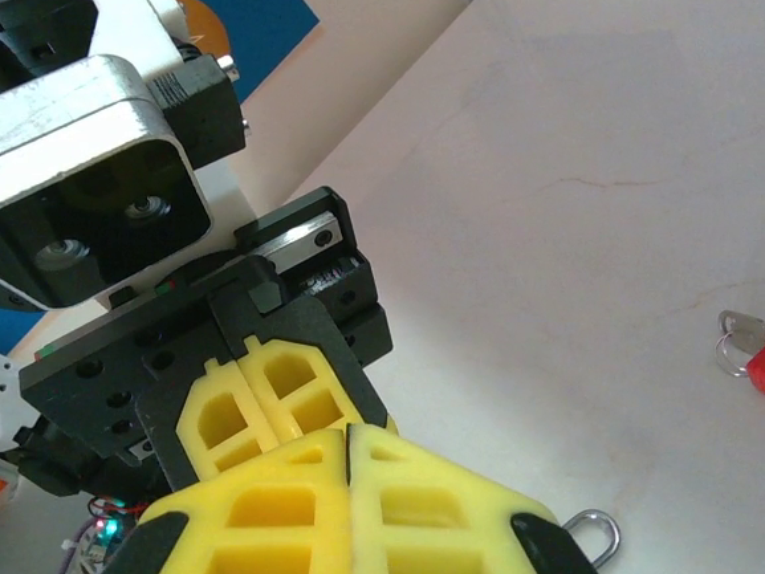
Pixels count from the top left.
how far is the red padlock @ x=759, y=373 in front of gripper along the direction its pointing 118 mm
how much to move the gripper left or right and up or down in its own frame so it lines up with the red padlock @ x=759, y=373 right by 184 mm, down by 73 mm
